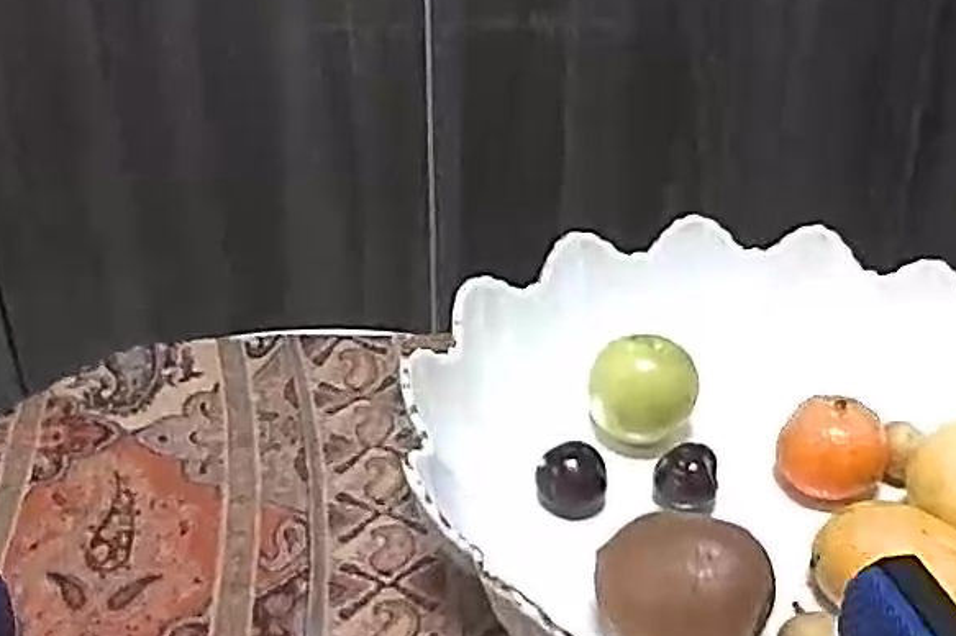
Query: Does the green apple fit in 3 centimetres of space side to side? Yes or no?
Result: No
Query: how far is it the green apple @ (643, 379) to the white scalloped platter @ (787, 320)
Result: 10.1 centimetres
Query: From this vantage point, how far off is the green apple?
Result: 40.8 centimetres
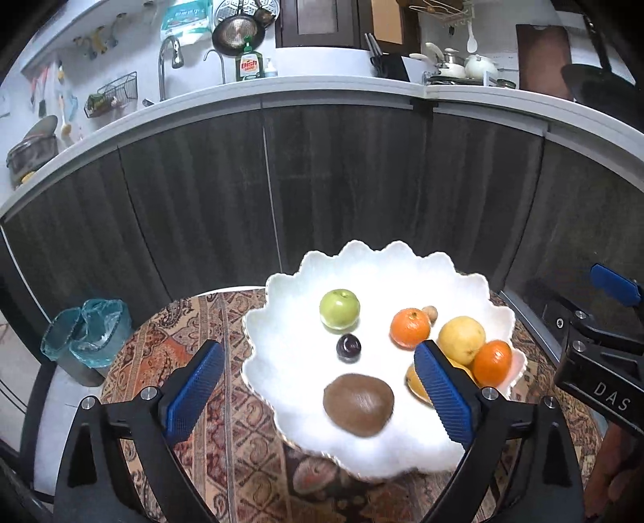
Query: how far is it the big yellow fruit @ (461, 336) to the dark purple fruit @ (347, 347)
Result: 11.9 centimetres
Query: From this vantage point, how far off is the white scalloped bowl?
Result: 24.3 centimetres
